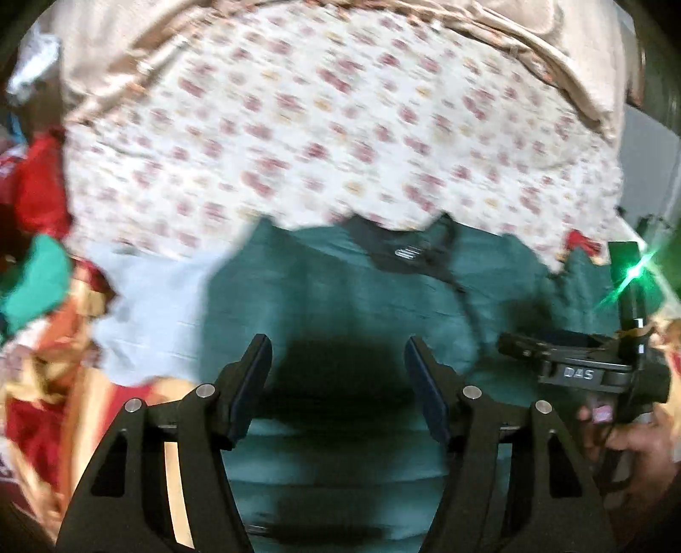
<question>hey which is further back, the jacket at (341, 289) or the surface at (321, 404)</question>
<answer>The jacket at (341, 289)</answer>
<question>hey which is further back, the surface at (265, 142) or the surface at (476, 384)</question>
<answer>The surface at (265, 142)</answer>
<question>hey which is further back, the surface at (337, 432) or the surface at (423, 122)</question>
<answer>The surface at (423, 122)</answer>
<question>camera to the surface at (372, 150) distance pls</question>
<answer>38.0 centimeters</answer>
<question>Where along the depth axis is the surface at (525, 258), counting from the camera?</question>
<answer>33.4 centimeters</answer>
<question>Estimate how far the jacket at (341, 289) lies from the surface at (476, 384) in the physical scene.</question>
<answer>18.9 centimeters</answer>
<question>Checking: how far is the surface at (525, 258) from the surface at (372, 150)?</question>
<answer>29.8 centimeters</answer>
